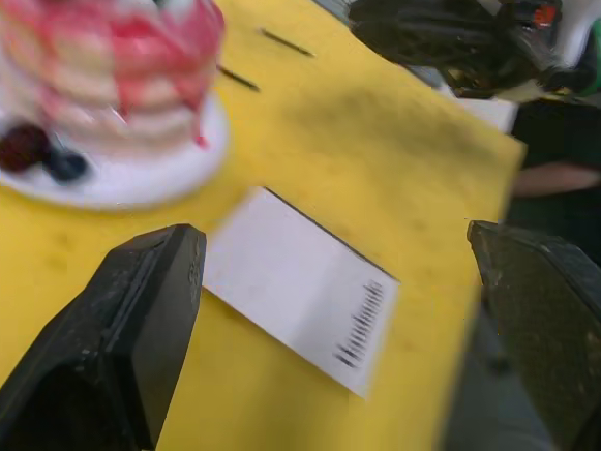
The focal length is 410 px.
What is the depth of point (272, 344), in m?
0.153
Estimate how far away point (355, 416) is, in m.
0.149
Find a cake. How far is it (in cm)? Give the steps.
Location: (111, 52)
Edge pixels: (1, 54), (218, 54)
Size in pixels = 218 - 1 = 217 px
Real size ≈ 7.6 cm
Depth = focal length · real size / size in pixels = 410 · 7.6 / 217 = 14.4 cm
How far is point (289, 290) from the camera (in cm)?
17.0
